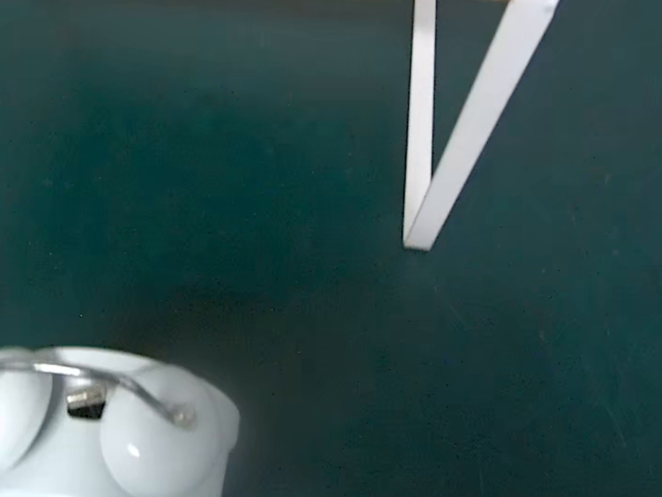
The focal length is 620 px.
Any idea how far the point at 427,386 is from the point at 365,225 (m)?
Roughly 0.078 m
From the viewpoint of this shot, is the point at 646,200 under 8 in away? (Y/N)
N
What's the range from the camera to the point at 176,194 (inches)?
Roughly 12.7 in
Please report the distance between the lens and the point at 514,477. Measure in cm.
Roughly 28.5 cm
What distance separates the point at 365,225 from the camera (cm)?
Roughly 32.6 cm
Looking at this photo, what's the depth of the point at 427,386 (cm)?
Roughly 29.6 cm
